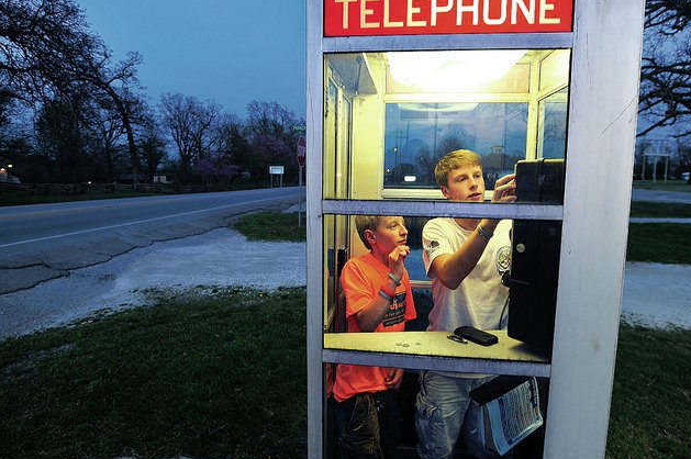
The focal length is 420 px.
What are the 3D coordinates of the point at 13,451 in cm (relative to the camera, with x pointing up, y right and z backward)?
(-154, -230, -297)

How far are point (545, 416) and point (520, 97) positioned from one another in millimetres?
1965

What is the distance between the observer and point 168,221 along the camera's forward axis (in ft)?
49.6

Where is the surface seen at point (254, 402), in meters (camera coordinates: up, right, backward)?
(-1.47, -0.77, -3.60)

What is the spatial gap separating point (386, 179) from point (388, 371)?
4.50 ft

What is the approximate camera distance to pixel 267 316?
5.73 metres

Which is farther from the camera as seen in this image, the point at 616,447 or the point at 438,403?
the point at 616,447

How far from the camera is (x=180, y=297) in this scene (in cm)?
667

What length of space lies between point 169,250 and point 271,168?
1759 centimetres

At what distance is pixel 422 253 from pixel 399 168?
0.63 m

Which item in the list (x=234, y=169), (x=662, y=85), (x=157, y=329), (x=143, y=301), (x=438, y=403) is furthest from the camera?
(x=234, y=169)

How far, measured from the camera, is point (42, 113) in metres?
17.7

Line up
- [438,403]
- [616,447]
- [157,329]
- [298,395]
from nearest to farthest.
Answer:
1. [438,403]
2. [616,447]
3. [298,395]
4. [157,329]

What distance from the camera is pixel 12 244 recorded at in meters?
9.89

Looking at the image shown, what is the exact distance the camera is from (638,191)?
41.3 metres

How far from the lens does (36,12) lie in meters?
18.1

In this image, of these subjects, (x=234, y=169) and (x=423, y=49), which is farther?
(x=234, y=169)

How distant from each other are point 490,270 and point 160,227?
13033 millimetres

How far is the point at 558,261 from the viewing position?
1762mm

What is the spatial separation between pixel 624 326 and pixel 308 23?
5.80 metres

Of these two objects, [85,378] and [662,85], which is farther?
[662,85]

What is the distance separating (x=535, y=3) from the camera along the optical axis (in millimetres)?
1617

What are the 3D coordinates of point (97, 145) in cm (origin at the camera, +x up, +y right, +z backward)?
(936, -2753, -4647)
